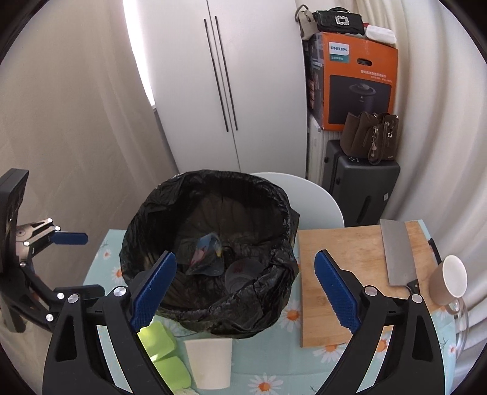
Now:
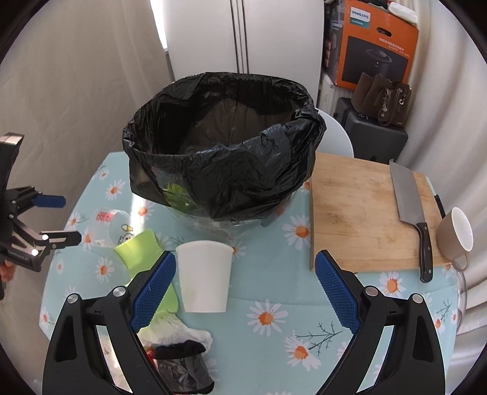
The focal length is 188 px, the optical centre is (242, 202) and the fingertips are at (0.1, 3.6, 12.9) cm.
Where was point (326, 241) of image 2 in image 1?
[314, 323]
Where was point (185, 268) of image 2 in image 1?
[193, 357]
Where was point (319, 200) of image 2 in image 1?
[308, 285]
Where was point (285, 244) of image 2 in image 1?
[278, 327]
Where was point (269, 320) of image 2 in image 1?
[267, 388]
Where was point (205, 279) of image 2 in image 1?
[211, 366]
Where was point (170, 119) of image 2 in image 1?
[160, 223]
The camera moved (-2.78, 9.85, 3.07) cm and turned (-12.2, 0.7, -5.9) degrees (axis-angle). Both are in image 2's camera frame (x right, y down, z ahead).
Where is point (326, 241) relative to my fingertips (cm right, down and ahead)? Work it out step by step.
In image 1: (314, 323)
Lens distortion: too large to triangulate
Depth ≈ 26.2 cm
Right of the camera ≈ 12.7 cm
Down from the camera ≈ 6.0 cm
From the fingertips = (right, down, depth) − fingertips = (12.7, 6.0, 26.2) − (0.1, 3.6, 12.9) = (12.6, 2.4, 13.3) cm
Between the fingers? no
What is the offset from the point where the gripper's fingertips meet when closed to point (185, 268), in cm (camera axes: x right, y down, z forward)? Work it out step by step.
In image 1: (193, 357)
Lens distortion: too large to triangulate
Depth ≈ 22.0 cm
Right of the camera ≈ -7.3 cm
Down from the camera ≈ 8.5 cm
From the fingertips = (right, down, depth) − fingertips = (-7.3, 8.5, 22.0) − (0.1, 3.6, 12.9) = (-7.4, 4.9, 9.1) cm
Between the fingers? no
